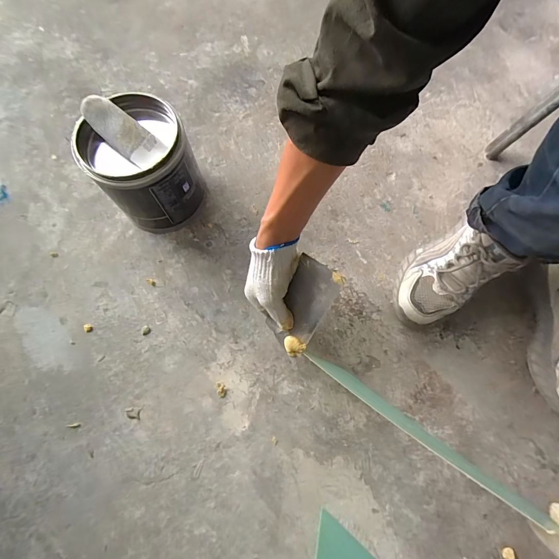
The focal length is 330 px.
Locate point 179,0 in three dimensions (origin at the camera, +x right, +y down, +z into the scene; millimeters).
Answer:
(-233, -651, 761)

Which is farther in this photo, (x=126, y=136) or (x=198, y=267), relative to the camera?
(x=198, y=267)

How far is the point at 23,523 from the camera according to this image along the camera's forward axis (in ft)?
1.498

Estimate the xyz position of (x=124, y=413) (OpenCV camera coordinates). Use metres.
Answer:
(-0.237, 0.206, 0.499)

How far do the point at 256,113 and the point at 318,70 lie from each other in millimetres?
396

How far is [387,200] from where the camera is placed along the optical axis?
0.608 m

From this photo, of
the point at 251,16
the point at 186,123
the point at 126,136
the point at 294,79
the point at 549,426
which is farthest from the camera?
the point at 251,16

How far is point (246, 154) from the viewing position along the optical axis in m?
0.635

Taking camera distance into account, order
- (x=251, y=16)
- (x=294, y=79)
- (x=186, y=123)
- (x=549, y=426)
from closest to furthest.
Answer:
1. (x=294, y=79)
2. (x=549, y=426)
3. (x=186, y=123)
4. (x=251, y=16)

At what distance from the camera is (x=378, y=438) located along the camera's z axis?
19.43 inches

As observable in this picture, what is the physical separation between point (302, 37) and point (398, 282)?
22.28 inches

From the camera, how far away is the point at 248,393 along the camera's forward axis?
1.667 ft

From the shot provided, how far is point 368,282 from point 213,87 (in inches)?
20.32

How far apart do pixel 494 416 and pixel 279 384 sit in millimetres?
334

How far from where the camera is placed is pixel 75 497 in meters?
0.467

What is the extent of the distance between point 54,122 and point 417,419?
0.856m

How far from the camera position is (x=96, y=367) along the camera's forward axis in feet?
1.696

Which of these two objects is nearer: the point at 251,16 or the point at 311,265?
the point at 311,265

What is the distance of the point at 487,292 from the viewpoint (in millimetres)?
560

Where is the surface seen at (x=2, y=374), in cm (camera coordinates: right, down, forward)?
(-43.7, 15.0, 51.4)

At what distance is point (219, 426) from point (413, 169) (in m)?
0.579

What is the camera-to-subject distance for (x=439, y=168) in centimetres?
63.5
